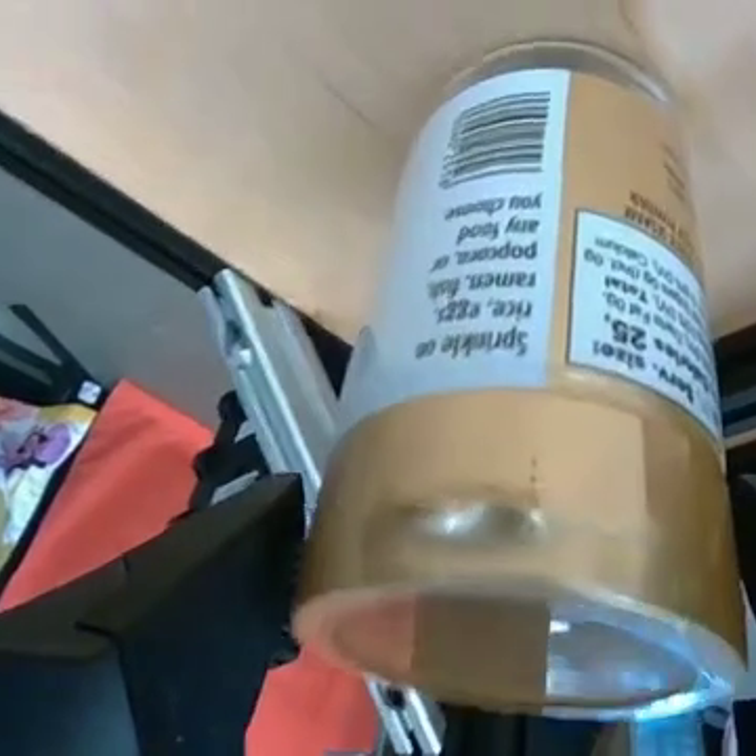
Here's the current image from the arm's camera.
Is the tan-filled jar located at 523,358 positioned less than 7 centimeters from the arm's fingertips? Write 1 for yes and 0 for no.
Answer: 1
